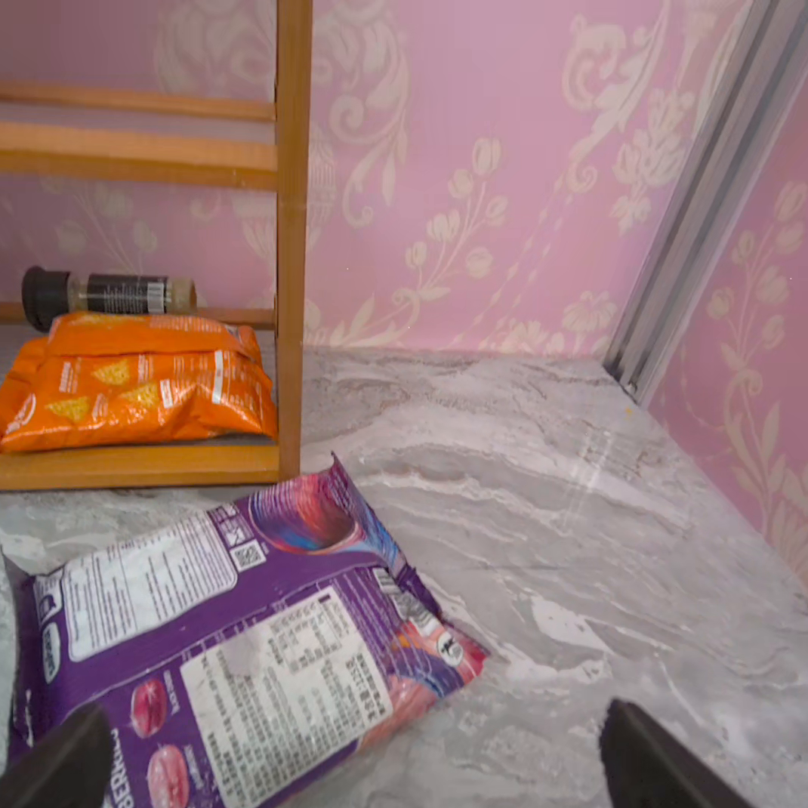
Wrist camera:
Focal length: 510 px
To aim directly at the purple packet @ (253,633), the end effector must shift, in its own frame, down.
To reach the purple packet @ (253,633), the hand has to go left.
